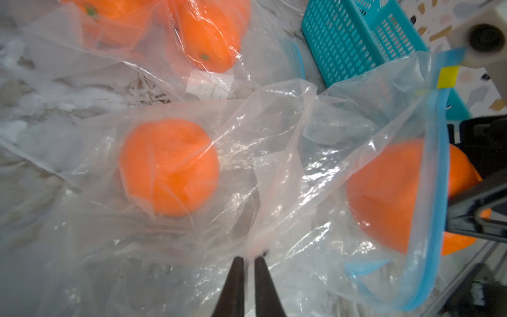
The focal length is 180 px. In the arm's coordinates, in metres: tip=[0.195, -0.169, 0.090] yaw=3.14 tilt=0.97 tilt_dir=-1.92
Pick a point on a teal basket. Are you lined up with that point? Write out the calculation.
Teal basket: at (360, 33)
Where the gripper would land if lowered straight down: (213, 259)
Offset right in the picture ≈ 0.178 m
Offset up in the picture ≈ 0.284 m
Picture right, in the arm's axes = (cos(yaw), sin(yaw)) = (cos(3.14), sin(3.14)) = (-1.000, 0.002)
Picture up, in the arm's axes = (-sin(yaw), cos(yaw)) = (-0.002, -1.000)
Move = offset right * picture right + offset up * picture up = 0.178 * (-1.000, 0.002) + 0.284 * (-0.002, -1.000) = (-0.179, -0.284) m
Target = tip + move = (0.195, -0.169) + (-0.179, -0.284) = (0.016, -0.453) m
Distance to move = sqrt((-0.179)^2 + (-0.284)^2) = 0.336 m
Lined up (within 0.02 m)? 0.336 >= 0.02, so no
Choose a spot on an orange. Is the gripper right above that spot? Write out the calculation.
Orange: at (168, 162)
Where the gripper would land if lowered straight down: (213, 259)
Offset right in the picture ≈ -0.049 m
Offset up in the picture ≈ 0.063 m
Picture right, in the arm's axes = (cos(yaw), sin(yaw)) = (cos(3.14), sin(3.14)) = (-1.000, 0.002)
Picture up, in the arm's axes = (-sin(yaw), cos(yaw)) = (-0.002, -1.000)
Move = offset right * picture right + offset up * picture up = -0.049 * (-1.000, 0.002) + 0.063 * (-0.002, -1.000) = (0.049, -0.063) m
Target = tip + move = (0.195, -0.169) + (0.049, -0.063) = (0.244, -0.232) m
Distance to move = sqrt(0.049^2 + (-0.063)^2) = 0.080 m
Lined up (within 0.02 m)? 0.080 >= 0.02, so no
